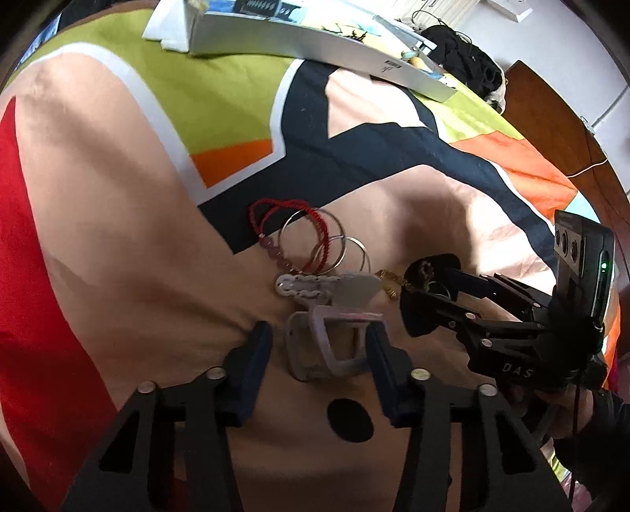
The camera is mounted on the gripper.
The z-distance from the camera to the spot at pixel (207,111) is 11.7 cm.
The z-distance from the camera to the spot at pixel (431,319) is 14.8 cm.
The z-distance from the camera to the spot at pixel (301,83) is 14.3 cm.
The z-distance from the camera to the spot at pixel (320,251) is 15.8 cm.
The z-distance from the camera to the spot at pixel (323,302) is 14.2 cm.
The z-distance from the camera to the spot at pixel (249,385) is 7.7 cm.
